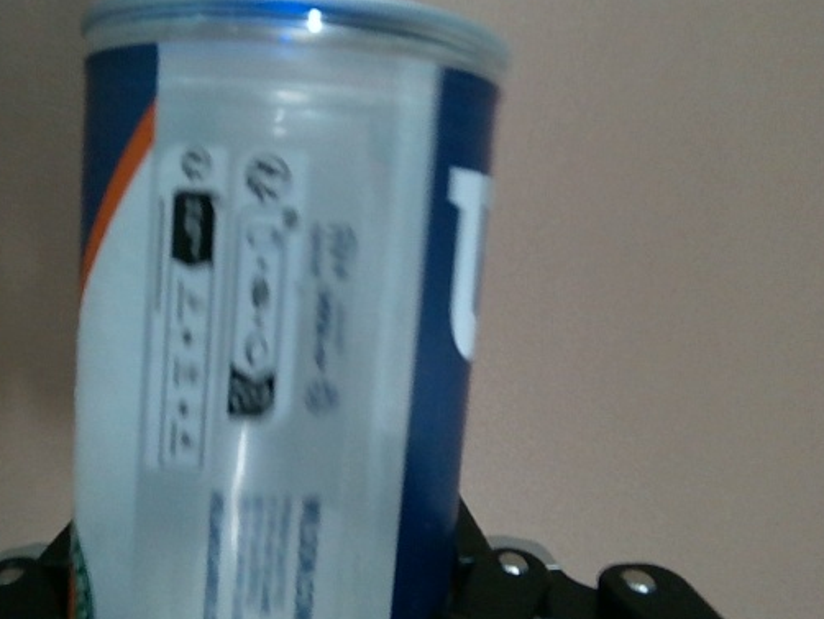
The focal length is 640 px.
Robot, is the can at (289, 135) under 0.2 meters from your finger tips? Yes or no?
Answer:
Yes.
